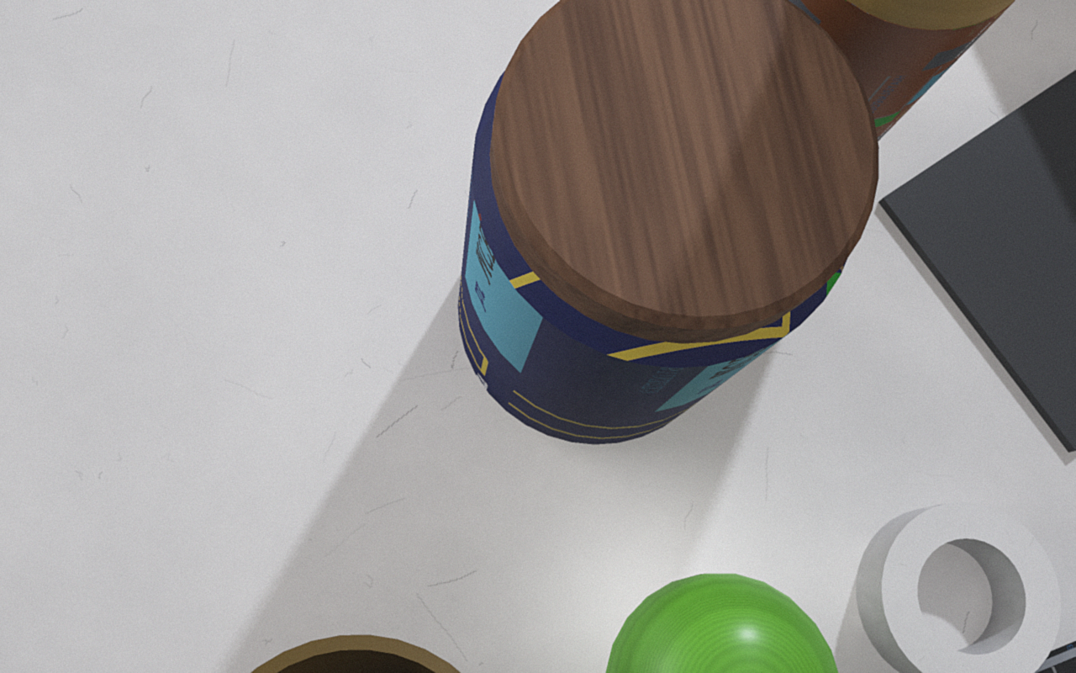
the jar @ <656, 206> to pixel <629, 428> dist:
0.103 m
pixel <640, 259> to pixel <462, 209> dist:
0.148 m
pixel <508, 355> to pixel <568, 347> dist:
0.043 m
